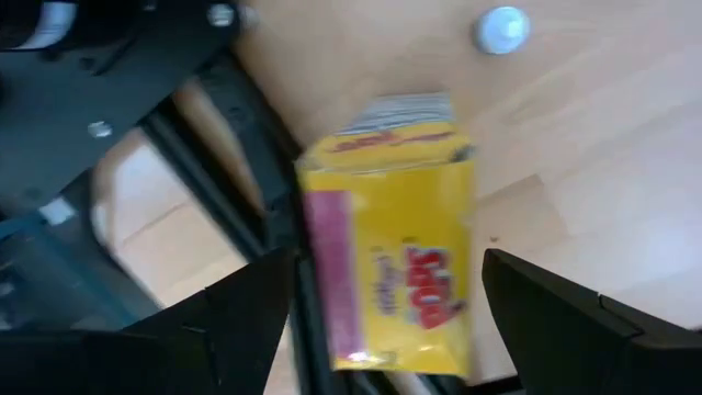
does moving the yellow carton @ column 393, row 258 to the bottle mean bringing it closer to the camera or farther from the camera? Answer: farther
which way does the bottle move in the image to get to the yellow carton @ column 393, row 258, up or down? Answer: down
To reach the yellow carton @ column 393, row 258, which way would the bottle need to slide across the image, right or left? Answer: left
